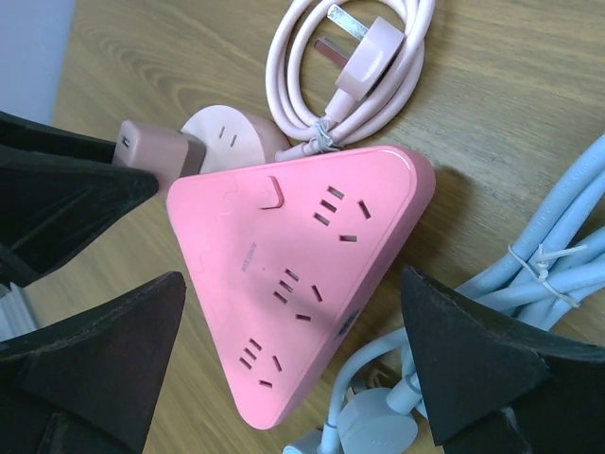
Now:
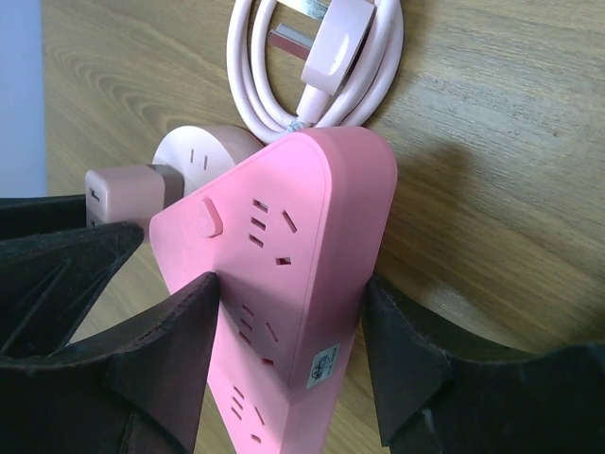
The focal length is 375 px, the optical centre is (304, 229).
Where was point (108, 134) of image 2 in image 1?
[119, 102]
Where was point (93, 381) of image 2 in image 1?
on the gripper
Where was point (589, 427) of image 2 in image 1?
on the gripper
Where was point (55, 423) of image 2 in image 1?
on the gripper
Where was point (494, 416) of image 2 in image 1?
on the gripper
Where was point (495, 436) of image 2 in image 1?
on the gripper
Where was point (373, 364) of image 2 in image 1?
on the gripper
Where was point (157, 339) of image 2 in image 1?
on the gripper
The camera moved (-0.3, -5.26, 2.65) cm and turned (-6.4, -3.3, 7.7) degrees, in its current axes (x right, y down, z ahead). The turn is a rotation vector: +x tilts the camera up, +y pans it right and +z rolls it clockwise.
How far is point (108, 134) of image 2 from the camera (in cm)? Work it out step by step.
Match in image 1: (119, 102)
Lens distortion: small
Without the rotation = (119, 102) rotated by (6.4, 3.3, -7.7) degrees = (120, 83)
Shift in y = 83 - 134 = -51 px
Pixels from centre = 83 - 229 = -146 px
Depth = (focal length × move down - pixels from centre × move ahead) / shift = (375 × (-5.26) - (-146) × 2.65) / (-51) = (-1972.5 - (-386.9)) / (-51) = -1585.6 / (-51) = 31.1 cm
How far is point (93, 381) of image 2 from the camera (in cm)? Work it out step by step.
Match in image 1: it moves with the camera, so can't triangulate
Estimated depth ≈ 5.9 cm
